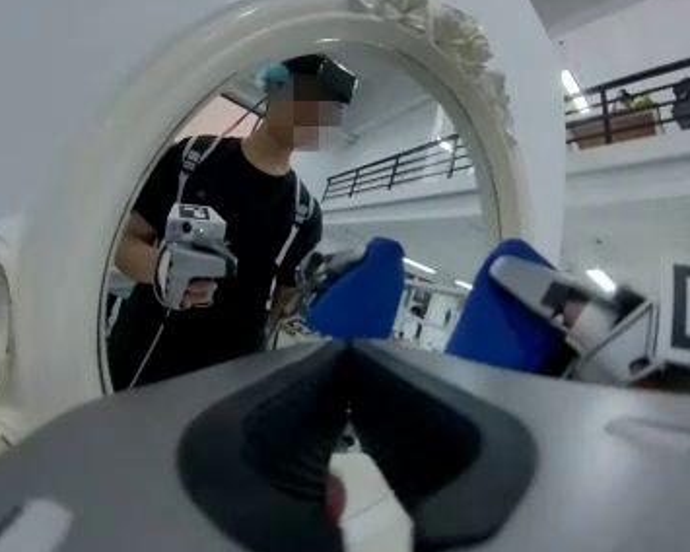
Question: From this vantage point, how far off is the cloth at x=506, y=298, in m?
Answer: Approximately 0.215 m

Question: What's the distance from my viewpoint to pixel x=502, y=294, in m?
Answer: Approximately 0.218 m

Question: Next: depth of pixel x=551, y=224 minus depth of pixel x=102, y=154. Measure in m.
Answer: Approximately 0.394 m

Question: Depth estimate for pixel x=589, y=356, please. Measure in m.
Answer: Approximately 0.134 m

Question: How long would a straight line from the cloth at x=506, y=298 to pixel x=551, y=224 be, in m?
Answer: Approximately 0.457 m

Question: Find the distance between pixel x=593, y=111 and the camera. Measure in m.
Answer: Approximately 2.067 m

